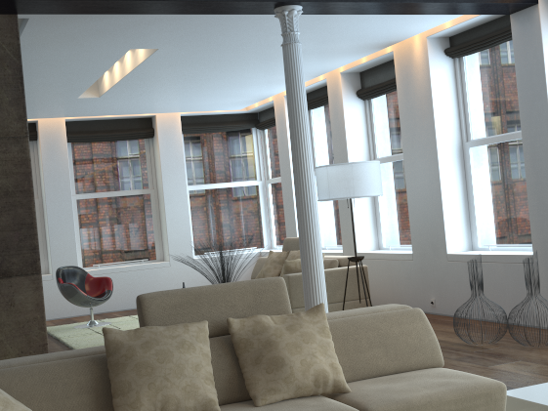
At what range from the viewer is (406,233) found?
418 inches

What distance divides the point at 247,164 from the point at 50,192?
3.37 m

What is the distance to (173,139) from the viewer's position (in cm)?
1377

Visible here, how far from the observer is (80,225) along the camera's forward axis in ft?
44.2

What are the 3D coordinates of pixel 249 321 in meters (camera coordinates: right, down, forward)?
(-0.12, 0.58, 4.29)

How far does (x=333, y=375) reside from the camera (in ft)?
13.6

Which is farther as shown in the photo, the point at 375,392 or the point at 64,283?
the point at 64,283

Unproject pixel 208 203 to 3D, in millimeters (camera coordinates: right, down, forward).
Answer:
(-1080, -32, 14287)

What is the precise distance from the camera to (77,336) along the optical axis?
10476mm

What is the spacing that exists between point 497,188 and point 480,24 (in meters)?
1.68

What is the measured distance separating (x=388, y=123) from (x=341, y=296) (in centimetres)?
243

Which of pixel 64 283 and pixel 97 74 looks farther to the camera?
pixel 64 283

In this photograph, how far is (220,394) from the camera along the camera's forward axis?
4.12m

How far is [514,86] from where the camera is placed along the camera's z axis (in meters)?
8.58

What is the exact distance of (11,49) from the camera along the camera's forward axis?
20.7 feet

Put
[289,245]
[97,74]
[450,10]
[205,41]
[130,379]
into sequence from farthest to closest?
[289,245]
[97,74]
[205,41]
[450,10]
[130,379]

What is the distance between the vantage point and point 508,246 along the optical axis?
344 inches

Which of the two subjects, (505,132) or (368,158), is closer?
(505,132)

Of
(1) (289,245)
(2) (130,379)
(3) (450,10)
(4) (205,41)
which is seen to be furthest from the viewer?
(1) (289,245)

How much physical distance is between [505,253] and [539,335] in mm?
1683

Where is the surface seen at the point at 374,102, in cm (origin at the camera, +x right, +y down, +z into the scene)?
(129, -133, 1114)

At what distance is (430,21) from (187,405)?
563 centimetres

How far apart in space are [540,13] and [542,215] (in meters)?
1.79
